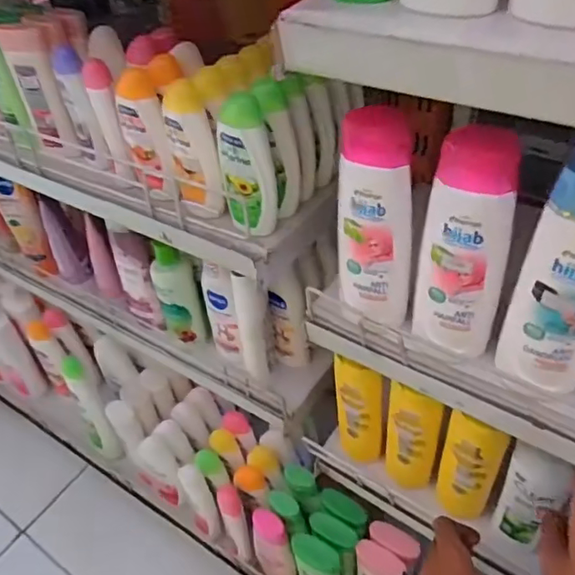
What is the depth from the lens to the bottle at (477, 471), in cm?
54.3
